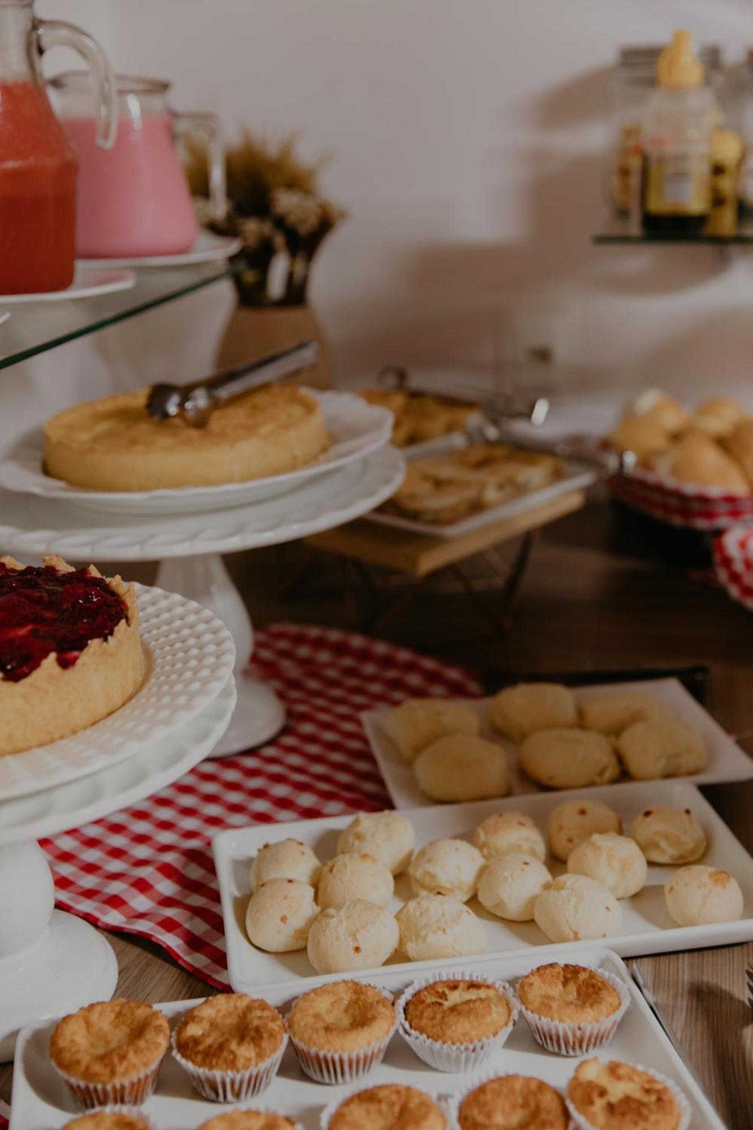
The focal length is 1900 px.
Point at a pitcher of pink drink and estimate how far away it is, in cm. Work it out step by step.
Location: (137, 170)
Edges: (117, 75), (160, 254)
Size in the image = √((160 - 117)² + (254 - 75)²) = 184 px
Physical size ≈ 15.7 cm
Distance = focal length · physical size / size in the image = 1900 · 15.7 / 184 = 162.1 cm
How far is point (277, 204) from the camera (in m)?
2.12
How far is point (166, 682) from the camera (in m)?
1.28
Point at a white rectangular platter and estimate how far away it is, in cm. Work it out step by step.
Location: (662, 689)
Edges: (374, 753), (720, 730)
Size in the image = √((720 - 374)² + (753 - 730)²) = 347 px
Physical size ≈ 30.2 cm
Distance = focal length · physical size / size in the image = 1900 · 30.2 / 347 = 165.4 cm
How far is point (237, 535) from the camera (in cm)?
149.4
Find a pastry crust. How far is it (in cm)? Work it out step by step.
Location: (180, 445)
Edges: (44, 452), (325, 431)
Size in the image = √((325 - 44)² + (452 - 431)²) = 282 px
Physical size ≈ 23.1 cm
Distance = focal length · physical size / size in the image = 1900 · 23.1 / 282 = 155.6 cm
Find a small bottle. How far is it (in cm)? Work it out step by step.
Location: (678, 142)
Edges: (674, 233), (683, 31)
Size in the image = √((683 - 674)² + (233 - 31)²) = 202 px
Physical size ≈ 22.0 cm
Distance = focal length · physical size / size in the image = 1900 · 22.0 / 202 = 206.9 cm
